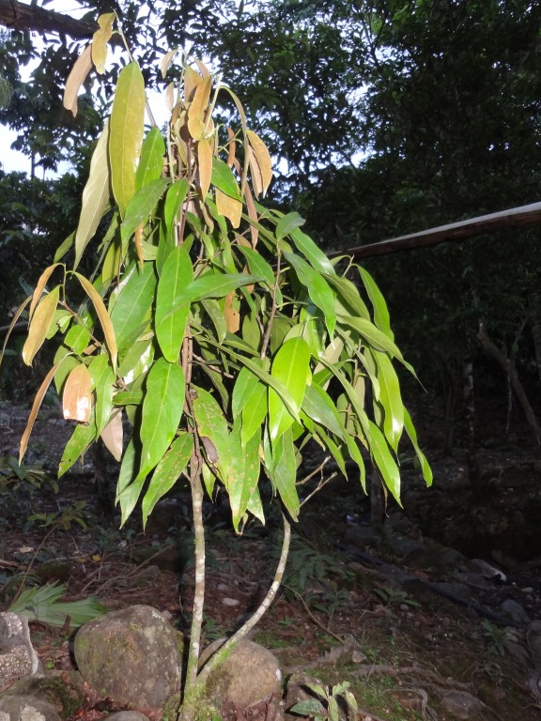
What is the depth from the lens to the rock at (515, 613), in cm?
295.0
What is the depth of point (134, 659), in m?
1.161
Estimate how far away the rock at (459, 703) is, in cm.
160.1
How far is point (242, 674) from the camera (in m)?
1.169
